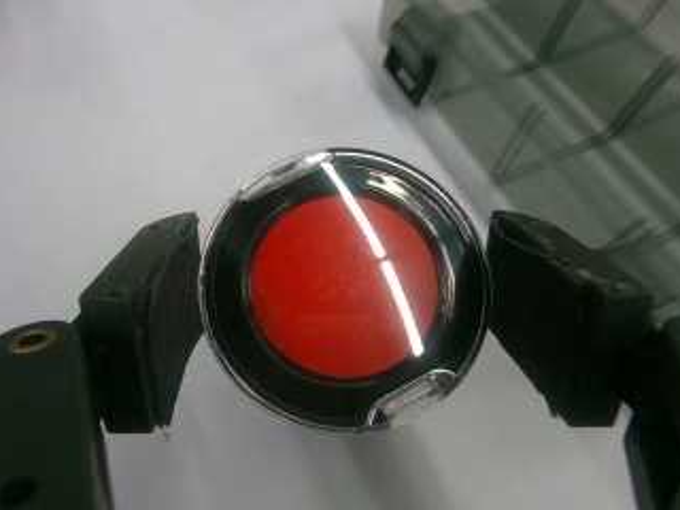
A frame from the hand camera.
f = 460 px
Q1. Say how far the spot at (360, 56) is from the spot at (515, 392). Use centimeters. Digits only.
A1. 16.0

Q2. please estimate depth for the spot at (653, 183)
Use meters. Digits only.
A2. 0.194

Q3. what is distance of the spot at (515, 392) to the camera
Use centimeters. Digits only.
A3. 15.0

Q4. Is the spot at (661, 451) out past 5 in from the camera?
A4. no

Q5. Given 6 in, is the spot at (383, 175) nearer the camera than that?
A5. yes

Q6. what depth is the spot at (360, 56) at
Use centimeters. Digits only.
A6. 21.8

